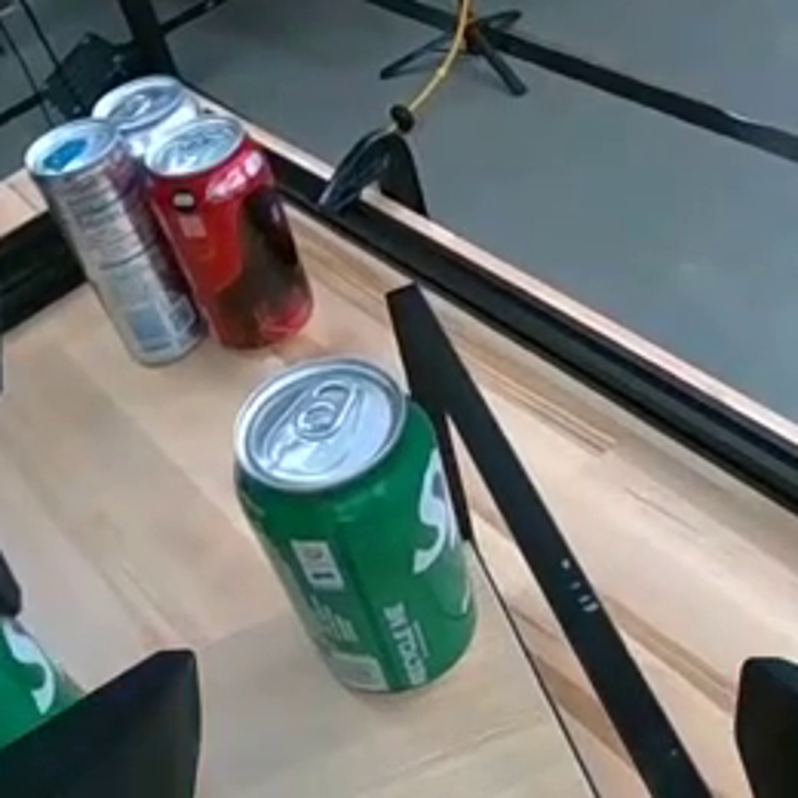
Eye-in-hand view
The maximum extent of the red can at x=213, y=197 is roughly 5 inches.
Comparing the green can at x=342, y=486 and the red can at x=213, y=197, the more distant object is the red can.
